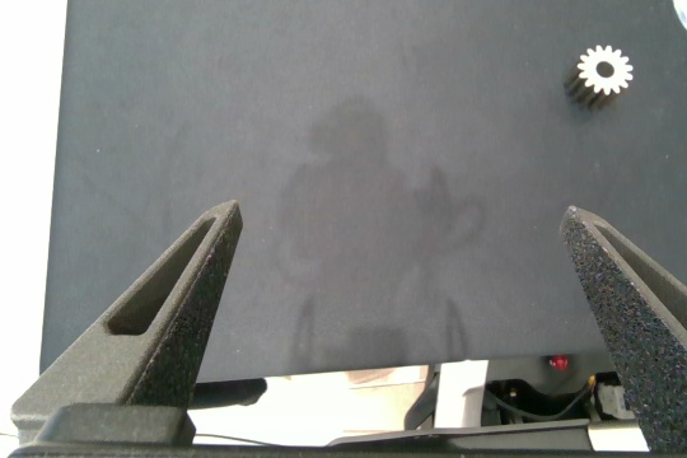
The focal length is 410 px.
(1) What's the gear's width, in millimetres? Digits only.
Solution: 37
(2) What distance is the gear from the camera at, in millimetres? Digits only.
Solution: 332
